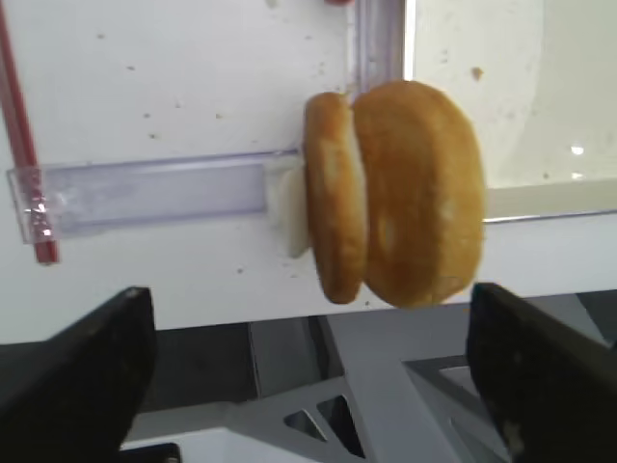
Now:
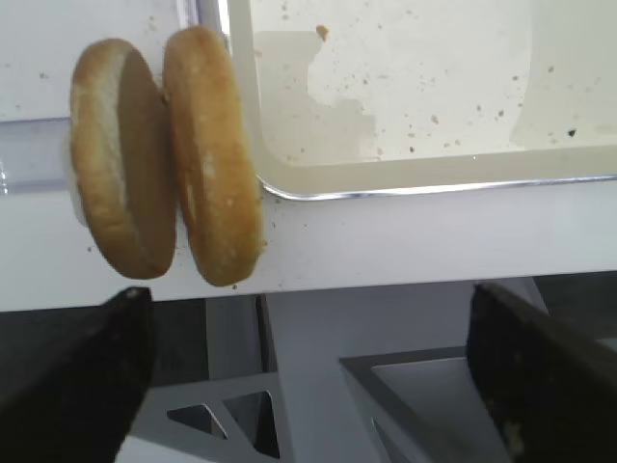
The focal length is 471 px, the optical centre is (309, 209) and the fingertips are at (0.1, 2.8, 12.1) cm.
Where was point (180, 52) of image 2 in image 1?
[417, 110]
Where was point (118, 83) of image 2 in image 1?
[355, 137]
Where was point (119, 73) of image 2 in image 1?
[353, 128]
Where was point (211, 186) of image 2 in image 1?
[447, 227]
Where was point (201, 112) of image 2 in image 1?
[447, 165]
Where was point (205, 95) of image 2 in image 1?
[451, 150]
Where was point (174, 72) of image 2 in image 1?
[390, 124]
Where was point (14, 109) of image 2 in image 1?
[187, 146]
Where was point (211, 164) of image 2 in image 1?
[451, 209]
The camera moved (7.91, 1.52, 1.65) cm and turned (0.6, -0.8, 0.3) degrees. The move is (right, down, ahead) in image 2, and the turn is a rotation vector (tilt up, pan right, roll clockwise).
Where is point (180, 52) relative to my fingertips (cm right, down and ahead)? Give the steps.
Same point in image 1: (417, 110)
Lens distortion: small
Without the rotation = (417, 110) rotated by (-0.6, 0.8, -0.3) degrees = (423, 114)
Parallax in x = 423 - 180 = 243 px
Pixels from centre = 423 - 309 = 114 px
Depth = (focal length · move right - pixels from centre · move ahead) / parallax = (471 · 7.91 - 114 · 1.65) / 243 = (3725.61 - 188.1) / 243 = 3537.51 / 243 = 14.6 cm
Right of the camera = (x - centre x) · depth / focal length = (180 - 309) · 14.6 / 471 = -4.0 cm
Down from the camera = (y - centre y) · depth / focal length = (52 - 209) · 14.6 / 471 = -4.9 cm
Offset = (right, down, depth) - fingertips = (-4.0, -4.9, 14.6) - (0.1, 2.8, 12.1) = (-4.1, -7.7, 2.5) cm
Is that point where the fingertips would close? no
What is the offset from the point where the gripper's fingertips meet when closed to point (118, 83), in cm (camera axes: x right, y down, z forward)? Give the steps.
Same point in image 1: (355, 137)
Lens distortion: small
Without the rotation = (355, 137) rotated by (-0.6, 0.8, -0.3) degrees = (361, 142)
Parallax in x = 361 - 118 = 243 px
Pixels from centre = 361 - 309 = 52 px
Depth = (focal length · move right - pixels from centre · move ahead) / parallax = (471 · 7.91 - 52 · 1.65) / 243 = (3725.61 - 85.8) / 243 = 3639.81 / 243 = 15.0 cm
Right of the camera = (x - centre x) · depth / focal length = (118 - 309) · 15.0 / 471 = -6.1 cm
Down from the camera = (y - centre y) · depth / focal length = (83 - 209) · 15.0 / 471 = -4.0 cm
Offset = (right, down, depth) - fingertips = (-6.1, -4.0, 15.0) - (0.1, 2.8, 12.1) = (-6.2, -6.8, 2.9) cm
Is that point where the fingertips would close? no
